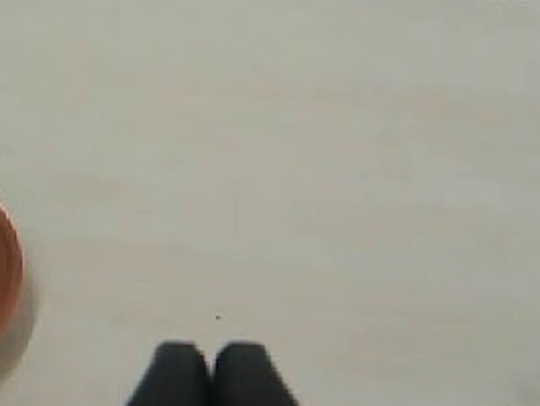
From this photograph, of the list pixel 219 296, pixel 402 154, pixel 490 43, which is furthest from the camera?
pixel 490 43

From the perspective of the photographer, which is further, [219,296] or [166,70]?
[166,70]

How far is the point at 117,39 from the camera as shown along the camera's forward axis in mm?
567

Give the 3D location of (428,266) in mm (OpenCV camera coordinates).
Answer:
(67, 27, 436)

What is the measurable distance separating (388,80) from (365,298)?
0.19 metres

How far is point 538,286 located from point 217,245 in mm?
135

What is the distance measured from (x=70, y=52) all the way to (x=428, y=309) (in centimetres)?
25.5

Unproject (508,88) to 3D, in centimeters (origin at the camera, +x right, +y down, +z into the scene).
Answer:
(13.2, -6.4, 57.2)

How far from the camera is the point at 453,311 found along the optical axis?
41.4 cm

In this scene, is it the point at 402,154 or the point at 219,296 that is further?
the point at 402,154

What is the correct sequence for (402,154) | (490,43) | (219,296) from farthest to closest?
(490,43) → (402,154) → (219,296)

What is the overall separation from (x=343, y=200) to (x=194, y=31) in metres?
0.17

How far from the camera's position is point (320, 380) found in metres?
0.37

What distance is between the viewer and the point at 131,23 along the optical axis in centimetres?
58.8

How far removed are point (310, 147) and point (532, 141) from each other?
11.7 centimetres

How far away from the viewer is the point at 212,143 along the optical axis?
49.1 centimetres

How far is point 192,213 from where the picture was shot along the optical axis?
44.4 centimetres

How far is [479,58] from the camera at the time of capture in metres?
0.60

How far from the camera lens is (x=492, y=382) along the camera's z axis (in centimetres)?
38.5

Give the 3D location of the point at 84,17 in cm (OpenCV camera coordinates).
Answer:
(-11.0, -11.0, 58.6)

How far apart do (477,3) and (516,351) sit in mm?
325

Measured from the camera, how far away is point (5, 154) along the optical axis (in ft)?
1.52
